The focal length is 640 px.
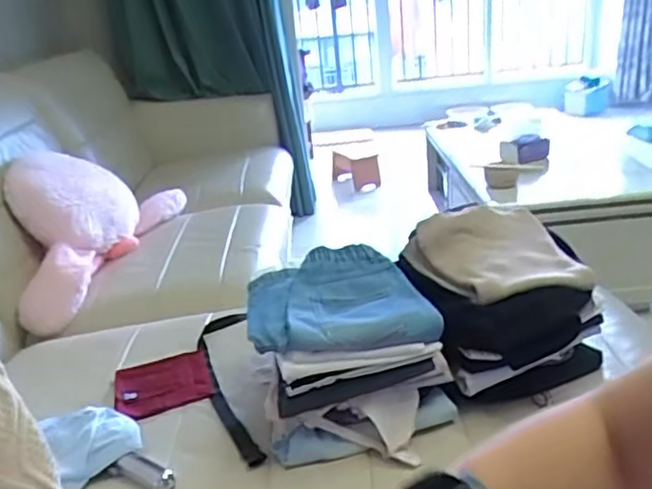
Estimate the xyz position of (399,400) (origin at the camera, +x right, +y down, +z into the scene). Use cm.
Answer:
(11.3, 24.0, 97.8)

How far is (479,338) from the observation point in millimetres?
992

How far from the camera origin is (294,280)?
41.10 inches

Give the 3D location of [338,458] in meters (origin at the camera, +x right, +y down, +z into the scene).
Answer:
(0.019, 0.322, 0.961)

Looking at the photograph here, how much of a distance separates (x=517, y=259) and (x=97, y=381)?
2.830 feet

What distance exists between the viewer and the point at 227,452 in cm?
100.1

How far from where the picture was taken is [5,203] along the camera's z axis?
5.150 feet

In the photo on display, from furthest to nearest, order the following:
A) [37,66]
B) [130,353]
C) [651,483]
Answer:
[37,66] → [130,353] → [651,483]

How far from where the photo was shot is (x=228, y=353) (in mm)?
1299

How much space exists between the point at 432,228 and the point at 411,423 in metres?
0.333

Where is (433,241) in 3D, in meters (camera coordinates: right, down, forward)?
(0.186, -0.005, 1.104)

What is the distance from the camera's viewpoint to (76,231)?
1.704 m

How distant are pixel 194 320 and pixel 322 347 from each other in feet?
1.872

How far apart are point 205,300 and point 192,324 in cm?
21.3

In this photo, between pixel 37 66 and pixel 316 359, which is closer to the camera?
pixel 316 359

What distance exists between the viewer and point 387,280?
40.82 inches

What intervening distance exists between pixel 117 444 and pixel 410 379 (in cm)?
47.4

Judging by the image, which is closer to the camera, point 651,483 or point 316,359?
point 651,483

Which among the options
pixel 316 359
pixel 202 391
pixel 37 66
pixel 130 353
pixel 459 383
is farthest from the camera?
pixel 37 66

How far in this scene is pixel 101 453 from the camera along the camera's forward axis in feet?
3.284

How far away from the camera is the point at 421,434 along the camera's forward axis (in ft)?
3.203

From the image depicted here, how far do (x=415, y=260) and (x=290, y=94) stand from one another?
170.5cm

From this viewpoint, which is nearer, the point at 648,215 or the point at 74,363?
the point at 74,363
